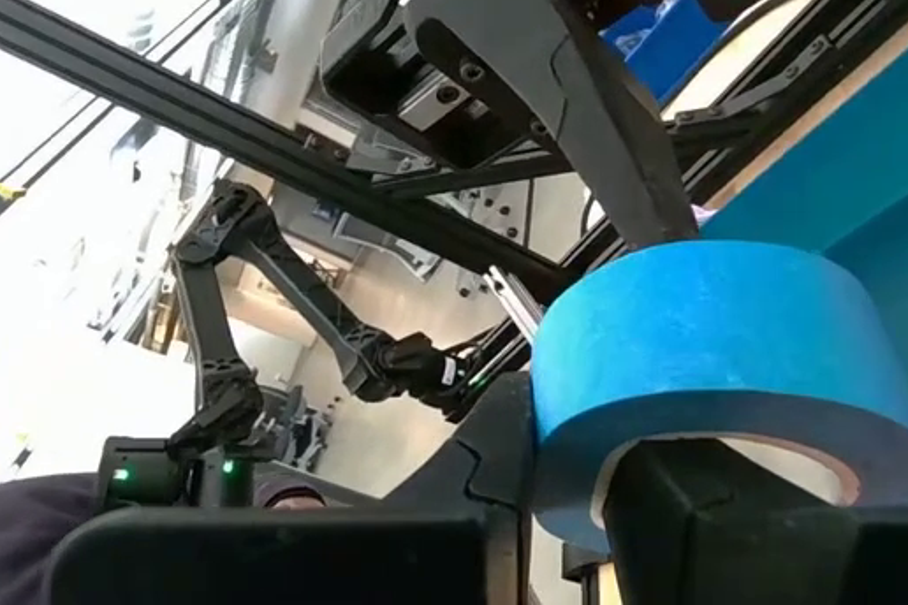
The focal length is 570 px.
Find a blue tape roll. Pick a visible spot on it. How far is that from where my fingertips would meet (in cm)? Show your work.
Where the fingertips would meet: pixel (560, 391), depth ~ 10.9 cm
Blue tape roll: pixel (715, 338), depth ~ 7.6 cm
Forward = object depth - fingertip depth = 7.6 - 10.9 = -3.3 cm
Right of the fingertips ~ 1.7 cm
Down from the fingertips ~ -1.3 cm
Straight-line distance = sqrt(forward**2 + right**2 + down**2) = sqrt((-3.3)**2 + 1.7**2 + (-1.3)**2) = 3.9 cm
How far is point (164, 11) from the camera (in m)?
3.673
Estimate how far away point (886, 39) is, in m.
0.374
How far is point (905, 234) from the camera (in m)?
0.296
